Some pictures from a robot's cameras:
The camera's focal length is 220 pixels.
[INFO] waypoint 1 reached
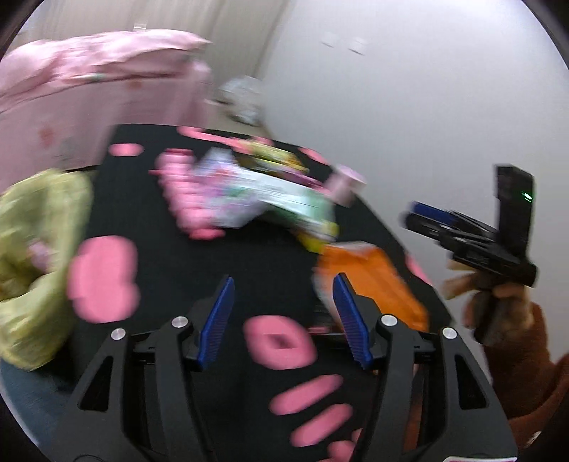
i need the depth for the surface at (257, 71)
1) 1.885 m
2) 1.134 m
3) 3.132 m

1) 1.885 m

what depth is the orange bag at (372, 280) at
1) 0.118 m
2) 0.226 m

2) 0.226 m

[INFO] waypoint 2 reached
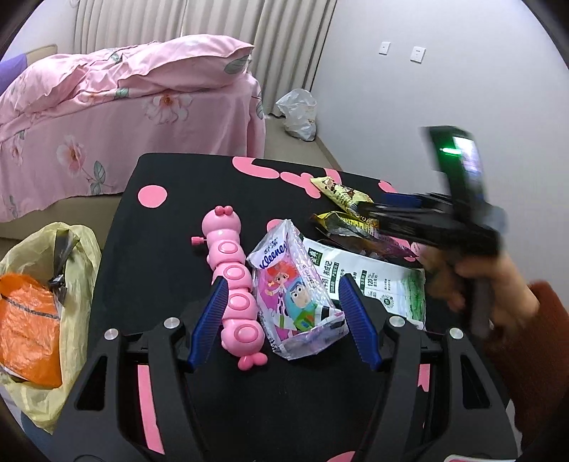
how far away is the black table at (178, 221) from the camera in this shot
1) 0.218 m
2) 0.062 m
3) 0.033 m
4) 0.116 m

1) 0.218 m

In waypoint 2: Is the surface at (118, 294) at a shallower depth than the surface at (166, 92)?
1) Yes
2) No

1) Yes

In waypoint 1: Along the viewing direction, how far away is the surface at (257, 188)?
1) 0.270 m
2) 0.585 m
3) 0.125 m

1) 0.270 m

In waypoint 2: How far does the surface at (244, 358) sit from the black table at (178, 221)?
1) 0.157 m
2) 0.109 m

1) 0.157 m

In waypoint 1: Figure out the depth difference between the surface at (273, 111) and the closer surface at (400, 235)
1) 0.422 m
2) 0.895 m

2) 0.895 m

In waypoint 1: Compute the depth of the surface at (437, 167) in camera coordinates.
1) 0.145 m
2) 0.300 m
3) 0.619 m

3) 0.619 m

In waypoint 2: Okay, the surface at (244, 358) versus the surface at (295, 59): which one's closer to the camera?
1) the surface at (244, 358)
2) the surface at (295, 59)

1) the surface at (244, 358)

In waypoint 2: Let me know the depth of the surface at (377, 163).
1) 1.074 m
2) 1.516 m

1) 1.074 m

